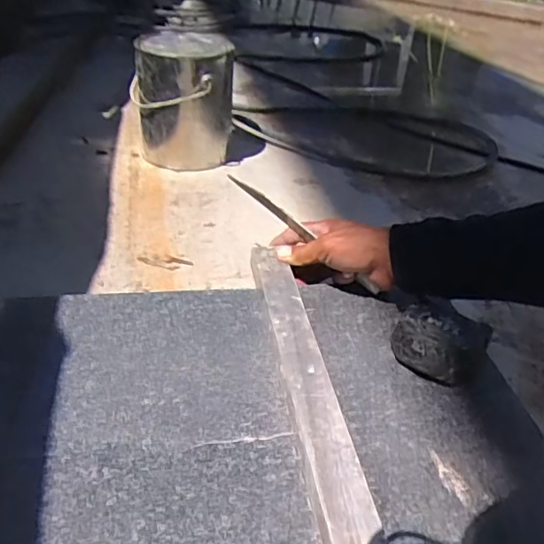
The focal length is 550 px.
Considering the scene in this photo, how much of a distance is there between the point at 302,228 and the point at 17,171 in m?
0.520

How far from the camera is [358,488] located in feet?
1.279

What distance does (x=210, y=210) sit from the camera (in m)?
0.851

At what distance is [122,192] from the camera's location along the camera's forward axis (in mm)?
892

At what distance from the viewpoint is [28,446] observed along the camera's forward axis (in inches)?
17.04

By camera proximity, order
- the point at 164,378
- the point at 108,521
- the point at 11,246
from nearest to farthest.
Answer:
the point at 108,521
the point at 164,378
the point at 11,246

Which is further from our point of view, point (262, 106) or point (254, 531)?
point (262, 106)

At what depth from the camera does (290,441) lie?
0.450m

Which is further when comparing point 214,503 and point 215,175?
point 215,175

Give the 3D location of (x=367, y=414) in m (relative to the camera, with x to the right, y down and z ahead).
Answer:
(0.084, 0.125, 0.483)

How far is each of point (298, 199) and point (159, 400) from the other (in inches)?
20.04

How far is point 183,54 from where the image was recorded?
88.2 centimetres

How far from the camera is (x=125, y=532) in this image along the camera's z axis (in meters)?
0.379

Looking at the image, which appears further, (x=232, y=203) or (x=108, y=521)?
(x=232, y=203)

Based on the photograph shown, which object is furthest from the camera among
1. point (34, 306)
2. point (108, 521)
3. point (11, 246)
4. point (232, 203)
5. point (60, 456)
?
point (232, 203)

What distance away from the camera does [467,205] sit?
3.066 feet

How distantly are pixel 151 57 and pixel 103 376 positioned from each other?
595mm

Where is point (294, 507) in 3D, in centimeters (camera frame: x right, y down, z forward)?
(1.7, 17.3, 40.5)

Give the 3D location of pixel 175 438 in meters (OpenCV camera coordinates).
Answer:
(-0.078, 0.135, 0.446)

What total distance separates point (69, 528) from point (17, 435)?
9.9cm

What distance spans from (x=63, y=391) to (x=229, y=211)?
1.420 feet

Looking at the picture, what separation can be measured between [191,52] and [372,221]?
15.93 inches

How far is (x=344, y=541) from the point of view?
14.12 inches
